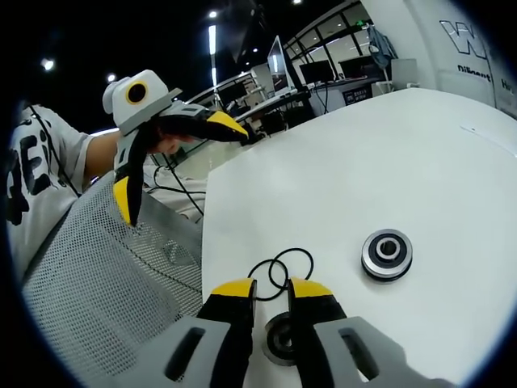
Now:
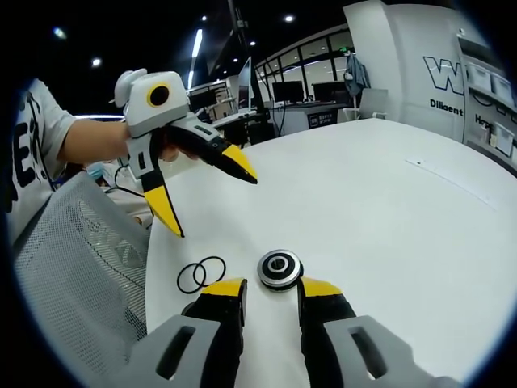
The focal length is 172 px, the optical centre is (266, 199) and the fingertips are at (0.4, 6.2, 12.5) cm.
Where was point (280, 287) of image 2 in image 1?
[389, 278]
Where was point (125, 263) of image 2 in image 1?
[174, 263]
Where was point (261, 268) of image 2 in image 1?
[367, 254]
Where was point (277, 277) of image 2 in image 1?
[387, 265]
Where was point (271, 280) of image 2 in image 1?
[380, 270]
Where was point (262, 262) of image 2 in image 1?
[367, 246]
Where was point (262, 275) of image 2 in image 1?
[369, 262]
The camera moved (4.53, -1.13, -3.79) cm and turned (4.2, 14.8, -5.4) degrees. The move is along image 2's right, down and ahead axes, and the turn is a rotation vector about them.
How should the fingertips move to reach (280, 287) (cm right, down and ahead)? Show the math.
Match in image 1: (389, 278)
Lens distortion: too large to triangulate
Depth: about 14.0 cm
Right of the camera: about 1.2 cm
Down from the camera: about 7.9 cm
From the fingertips = (right, down, depth) - fingertips = (1.2, 7.9, 14.0) - (0.4, 6.2, 12.5) = (0.8, 1.7, 1.5) cm
Between the fingers? maybe
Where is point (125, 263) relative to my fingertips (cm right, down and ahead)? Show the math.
Match in image 1: (174, 263)
Lens distortion: too large to triangulate
Depth: about 18.4 cm
Right of the camera: about -21.9 cm
Down from the camera: about 9.9 cm
From the fingertips = (right, down, depth) - fingertips = (-21.9, 9.9, 18.4) - (0.4, 6.2, 12.5) = (-22.3, 3.7, 5.9) cm
Between the fingers? no
